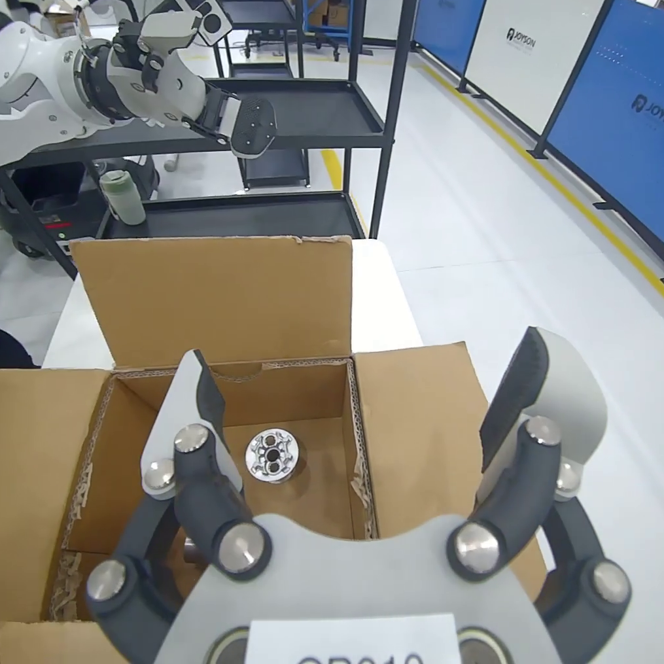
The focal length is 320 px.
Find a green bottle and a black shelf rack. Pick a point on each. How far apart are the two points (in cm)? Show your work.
Green bottle: pixel (122, 195), depth ≈ 86.0 cm
Black shelf rack: pixel (305, 109), depth ≈ 73.9 cm
Difference in the image plane ≈ 56.8 cm
Depth difference = 86.0 − 73.9 = 12.1 cm
Total distance = √(difference in the image plane² + depth difference²) = √(56.8² + 12.1²) = 58.1 cm
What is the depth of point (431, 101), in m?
2.761
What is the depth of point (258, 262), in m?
0.270
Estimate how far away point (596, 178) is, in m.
2.054
